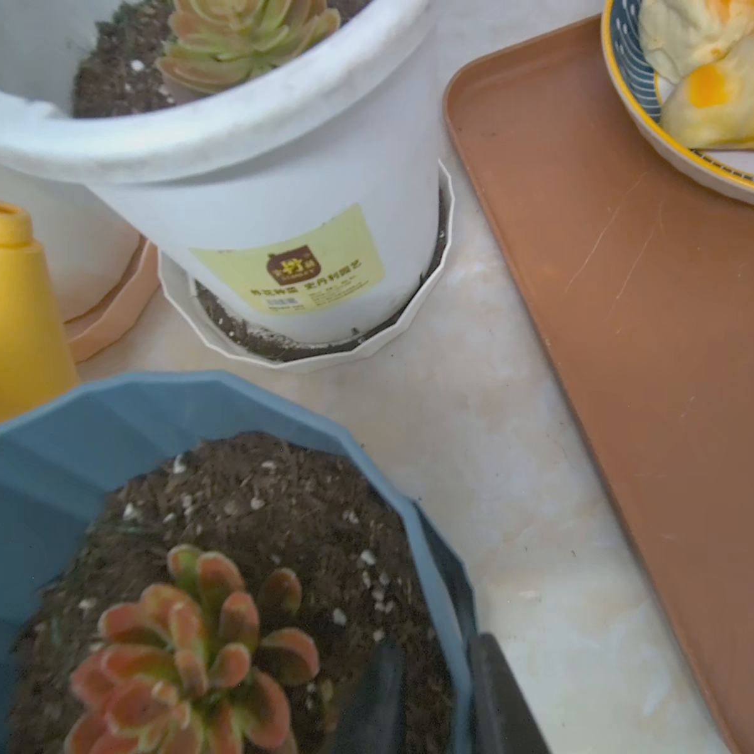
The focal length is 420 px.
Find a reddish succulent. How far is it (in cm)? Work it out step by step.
Location: (180, 689)
Edges: (100, 649), (316, 649)
Size in pixels = 316 - 100 = 216 px
Real size ≈ 5.4 cm
Distance from the camera = focal length · real size / size in pixels = 420 · 5.4 / 216 = 10.5 cm
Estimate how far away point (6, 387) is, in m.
0.153
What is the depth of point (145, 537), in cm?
12.0
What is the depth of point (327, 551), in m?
0.117
